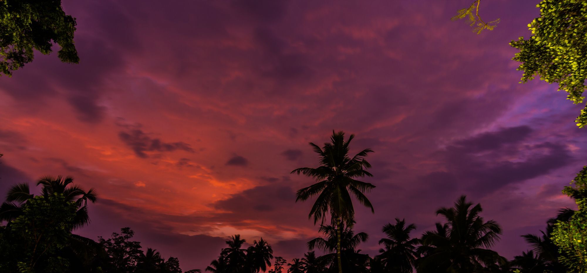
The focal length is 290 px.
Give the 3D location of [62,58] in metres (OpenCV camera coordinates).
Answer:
(-10.73, -3.64, 13.41)

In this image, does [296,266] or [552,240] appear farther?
[296,266]

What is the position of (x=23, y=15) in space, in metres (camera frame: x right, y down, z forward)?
(-9.24, -4.16, 9.88)

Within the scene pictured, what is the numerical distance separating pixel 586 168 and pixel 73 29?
66.1 ft

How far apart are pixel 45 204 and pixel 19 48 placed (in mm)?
7853

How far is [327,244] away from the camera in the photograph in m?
27.5

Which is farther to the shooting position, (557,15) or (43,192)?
(43,192)

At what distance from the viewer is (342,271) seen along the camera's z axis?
102ft

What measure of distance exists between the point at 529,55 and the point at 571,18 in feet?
5.30

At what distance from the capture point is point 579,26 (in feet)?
25.5

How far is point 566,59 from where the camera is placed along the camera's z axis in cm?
841

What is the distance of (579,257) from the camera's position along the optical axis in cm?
919

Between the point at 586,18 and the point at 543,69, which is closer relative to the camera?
the point at 586,18

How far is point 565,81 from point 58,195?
23688 millimetres

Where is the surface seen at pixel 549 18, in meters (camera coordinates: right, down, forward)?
(7.34, -3.37, 8.27)

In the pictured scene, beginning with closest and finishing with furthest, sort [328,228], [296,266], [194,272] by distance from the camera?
[328,228], [194,272], [296,266]

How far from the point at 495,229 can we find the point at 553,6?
81.7 feet

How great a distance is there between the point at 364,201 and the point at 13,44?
2281 cm

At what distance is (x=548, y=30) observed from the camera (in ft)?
27.4

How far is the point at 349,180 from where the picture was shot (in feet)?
79.0

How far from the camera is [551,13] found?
26.8 ft

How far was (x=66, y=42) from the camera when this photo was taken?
42.0 feet

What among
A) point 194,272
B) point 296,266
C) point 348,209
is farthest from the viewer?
point 296,266
